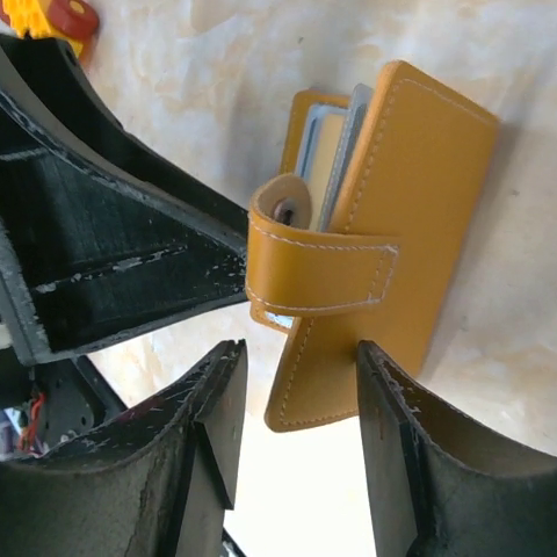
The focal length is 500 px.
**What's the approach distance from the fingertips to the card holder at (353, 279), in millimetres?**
Still 6 mm.

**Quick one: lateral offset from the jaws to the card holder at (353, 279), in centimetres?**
Maybe 1.5 cm right.

